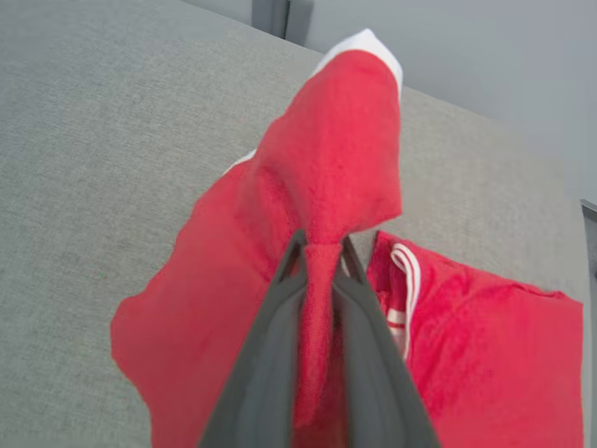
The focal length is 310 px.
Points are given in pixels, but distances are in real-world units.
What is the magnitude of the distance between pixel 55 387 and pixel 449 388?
250mm

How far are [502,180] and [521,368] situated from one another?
7.28 inches

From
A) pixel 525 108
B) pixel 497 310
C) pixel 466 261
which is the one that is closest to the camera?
pixel 497 310

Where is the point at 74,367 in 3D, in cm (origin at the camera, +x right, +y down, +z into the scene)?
(-13.8, 8.8, 19.5)

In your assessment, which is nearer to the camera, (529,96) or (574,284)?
(574,284)

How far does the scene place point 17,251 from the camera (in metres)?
0.21

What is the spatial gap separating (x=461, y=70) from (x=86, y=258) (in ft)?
2.05

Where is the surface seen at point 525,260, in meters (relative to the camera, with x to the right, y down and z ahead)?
(0.216, 0.035, 0.271)

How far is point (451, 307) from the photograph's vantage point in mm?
207

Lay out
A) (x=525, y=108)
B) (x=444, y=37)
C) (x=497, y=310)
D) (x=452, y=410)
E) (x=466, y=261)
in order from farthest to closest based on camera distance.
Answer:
(x=525, y=108) → (x=444, y=37) → (x=466, y=261) → (x=497, y=310) → (x=452, y=410)

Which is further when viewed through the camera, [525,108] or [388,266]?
[525,108]

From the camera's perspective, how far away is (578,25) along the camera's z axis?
0.40 metres

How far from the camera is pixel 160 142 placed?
0.812ft

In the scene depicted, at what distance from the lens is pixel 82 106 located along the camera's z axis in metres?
0.25

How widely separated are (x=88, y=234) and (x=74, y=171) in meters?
0.05

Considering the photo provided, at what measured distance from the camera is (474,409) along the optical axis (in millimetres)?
198

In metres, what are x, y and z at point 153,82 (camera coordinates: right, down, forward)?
(-0.123, -0.121, 0.267)

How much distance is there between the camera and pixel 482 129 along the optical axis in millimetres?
327

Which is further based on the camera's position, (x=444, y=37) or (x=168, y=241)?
(x=444, y=37)

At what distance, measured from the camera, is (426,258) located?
207 mm

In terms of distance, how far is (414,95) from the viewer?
32.7 centimetres

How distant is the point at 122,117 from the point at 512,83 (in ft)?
2.03

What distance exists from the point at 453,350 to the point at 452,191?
147 millimetres
